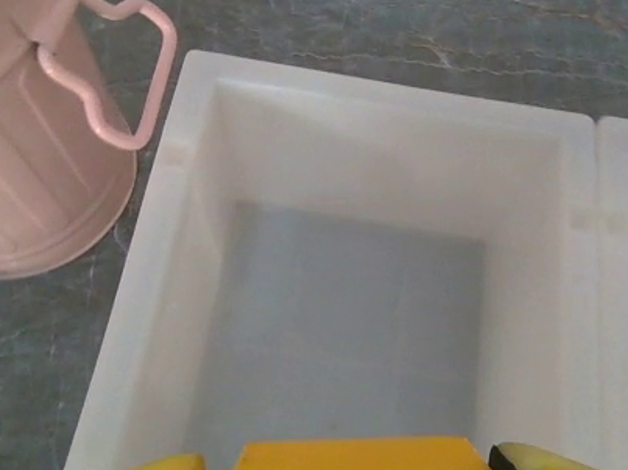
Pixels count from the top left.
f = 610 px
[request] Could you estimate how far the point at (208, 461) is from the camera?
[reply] Its depth is about 8.1 inches.
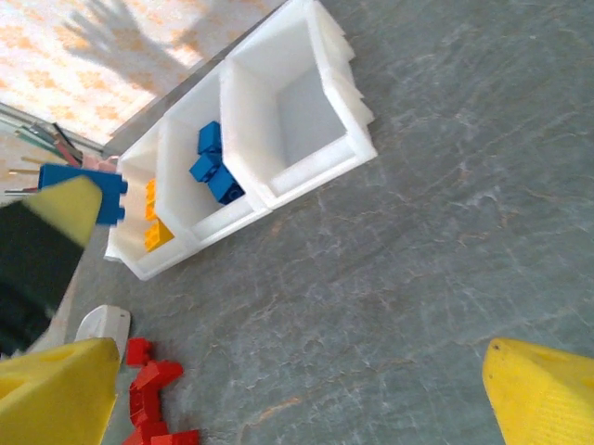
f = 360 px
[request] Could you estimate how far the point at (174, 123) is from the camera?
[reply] Its depth is about 18.1 inches.
